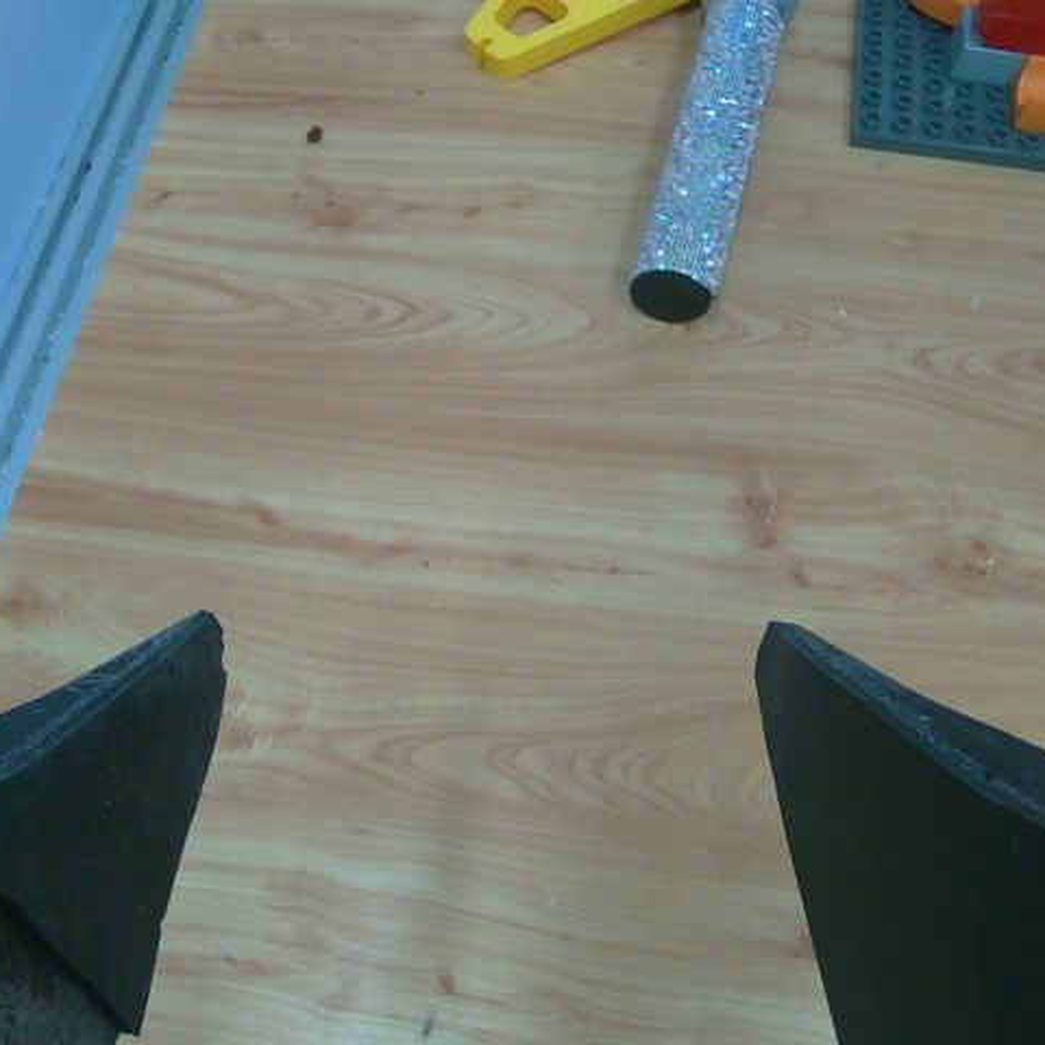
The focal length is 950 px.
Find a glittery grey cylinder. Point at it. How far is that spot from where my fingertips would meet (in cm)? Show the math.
Where the fingertips would meet: at (489, 642), depth ≈ 14.9 cm
Glittery grey cylinder: at (675, 284), depth ≈ 42.0 cm
Forward = object depth - fingertip depth = 42.0 - 14.9 = 27.1 cm
Right of the fingertips ≈ 8.1 cm
Down from the fingertips ≈ -12.8 cm
Straight-line distance = √(forward² + right² + down²) = √(27.1² + 8.1² + (-12.8)²) = 31.0 cm
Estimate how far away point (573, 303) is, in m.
0.449
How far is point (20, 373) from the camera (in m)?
0.460
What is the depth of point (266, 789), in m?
0.356
